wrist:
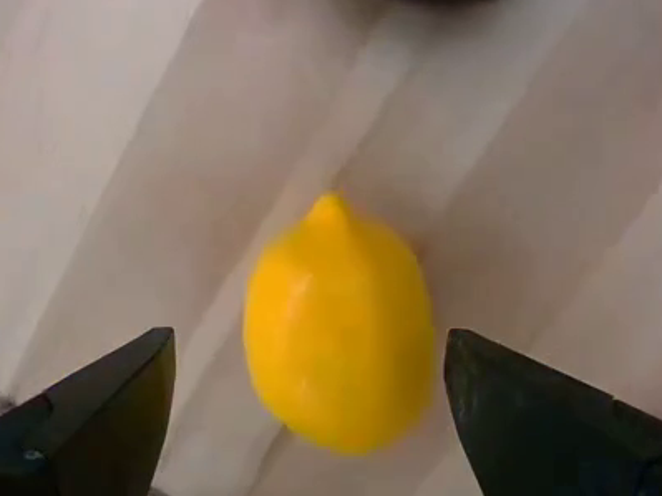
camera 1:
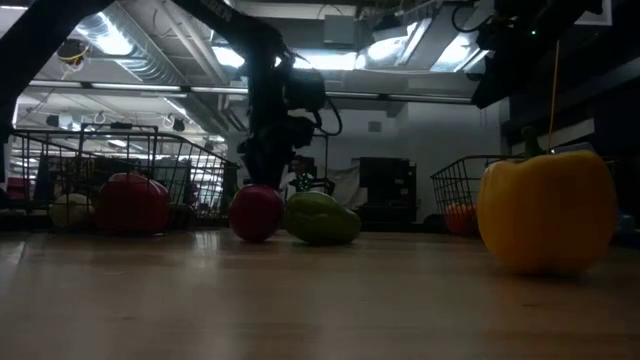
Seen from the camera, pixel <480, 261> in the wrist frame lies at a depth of 17.4cm.
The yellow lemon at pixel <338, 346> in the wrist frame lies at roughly 12.9cm from the camera.
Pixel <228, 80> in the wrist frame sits 16.0cm from the camera.
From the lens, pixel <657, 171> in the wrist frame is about 17.0cm away.
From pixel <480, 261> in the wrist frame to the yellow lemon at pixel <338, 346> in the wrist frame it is 6.6cm.
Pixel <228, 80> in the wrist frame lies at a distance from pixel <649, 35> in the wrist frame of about 11.9cm.
